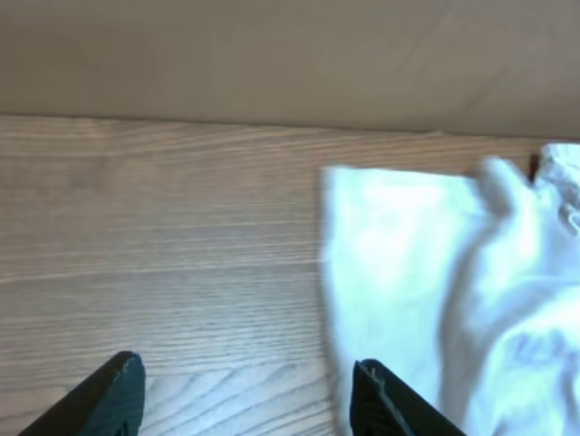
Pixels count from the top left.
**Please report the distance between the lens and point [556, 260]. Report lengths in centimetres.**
56.8 cm.

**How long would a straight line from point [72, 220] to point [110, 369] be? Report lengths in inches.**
14.1 in.

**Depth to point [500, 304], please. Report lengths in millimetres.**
513 mm.

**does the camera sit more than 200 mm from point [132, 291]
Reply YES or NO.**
YES.

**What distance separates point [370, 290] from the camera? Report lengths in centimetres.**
46.9 cm.

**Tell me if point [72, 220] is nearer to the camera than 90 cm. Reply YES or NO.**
YES.

